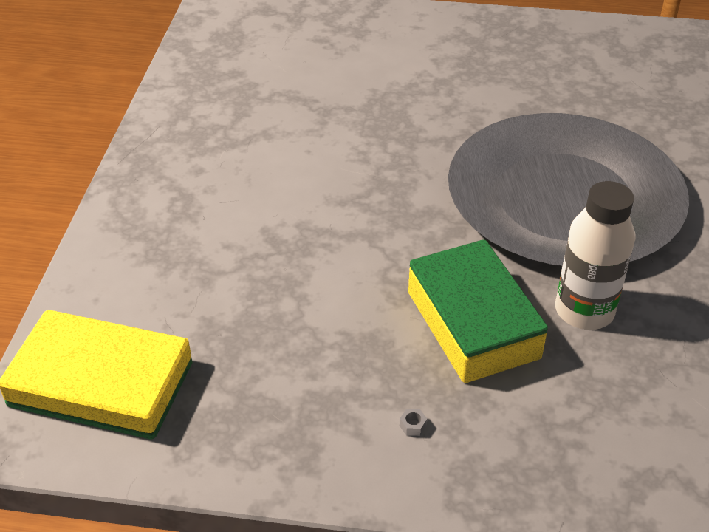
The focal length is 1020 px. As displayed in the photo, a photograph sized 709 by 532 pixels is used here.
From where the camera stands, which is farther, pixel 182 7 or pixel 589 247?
pixel 182 7

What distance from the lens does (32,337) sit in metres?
0.710

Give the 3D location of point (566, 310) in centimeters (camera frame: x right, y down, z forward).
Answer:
(15.6, 3.3, 74.8)

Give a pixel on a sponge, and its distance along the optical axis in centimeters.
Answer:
(97, 374), 68.6 centimeters

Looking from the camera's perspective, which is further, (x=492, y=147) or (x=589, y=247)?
(x=492, y=147)

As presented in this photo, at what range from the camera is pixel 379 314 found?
2.493 ft

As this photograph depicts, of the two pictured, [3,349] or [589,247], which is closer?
[589,247]

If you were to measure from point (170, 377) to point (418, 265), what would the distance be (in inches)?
7.75

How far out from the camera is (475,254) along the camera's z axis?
29.76 inches

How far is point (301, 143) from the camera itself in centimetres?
90.7

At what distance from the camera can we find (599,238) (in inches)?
27.23

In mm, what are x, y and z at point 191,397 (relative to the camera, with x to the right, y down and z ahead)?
(-113, 91, 704)

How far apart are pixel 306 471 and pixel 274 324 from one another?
0.434 feet

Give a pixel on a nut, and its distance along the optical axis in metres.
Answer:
(413, 428), 0.675 metres

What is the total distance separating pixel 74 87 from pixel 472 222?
1.557 metres

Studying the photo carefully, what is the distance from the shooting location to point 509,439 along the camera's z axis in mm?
679

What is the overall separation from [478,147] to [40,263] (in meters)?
1.121

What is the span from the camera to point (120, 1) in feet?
7.919

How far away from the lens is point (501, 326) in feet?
2.311
